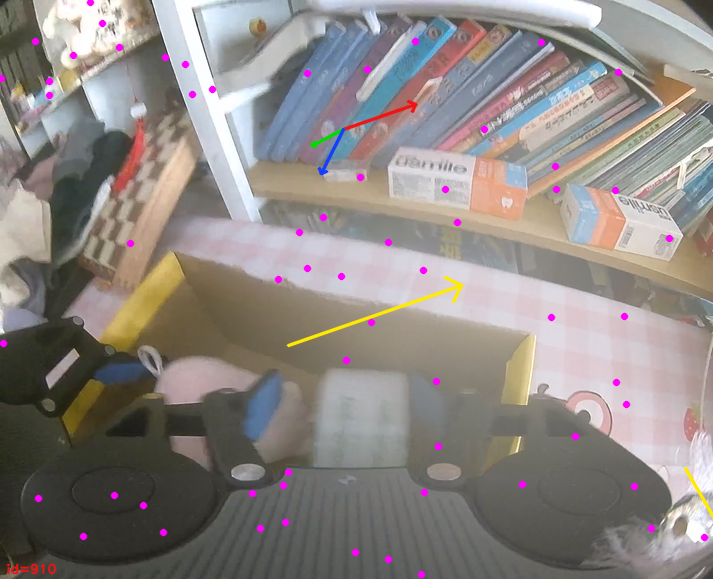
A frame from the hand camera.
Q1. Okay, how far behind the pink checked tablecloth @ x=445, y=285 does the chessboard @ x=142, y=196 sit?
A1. roughly 1.9 inches

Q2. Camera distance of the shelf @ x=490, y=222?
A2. roughly 12.1 inches

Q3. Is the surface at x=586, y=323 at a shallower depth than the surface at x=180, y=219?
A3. yes

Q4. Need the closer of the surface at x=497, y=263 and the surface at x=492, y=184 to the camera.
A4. the surface at x=492, y=184

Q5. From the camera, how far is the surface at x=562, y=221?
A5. roughly 11.5 inches

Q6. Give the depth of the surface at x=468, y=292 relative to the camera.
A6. roughly 11.8 inches

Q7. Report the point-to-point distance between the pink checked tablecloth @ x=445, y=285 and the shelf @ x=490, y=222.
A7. roughly 3.2 inches

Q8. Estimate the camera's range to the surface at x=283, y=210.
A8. roughly 18.0 inches

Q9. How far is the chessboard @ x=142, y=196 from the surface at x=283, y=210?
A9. roughly 7.8 inches

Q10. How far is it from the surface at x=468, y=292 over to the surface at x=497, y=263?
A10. roughly 5.6 inches

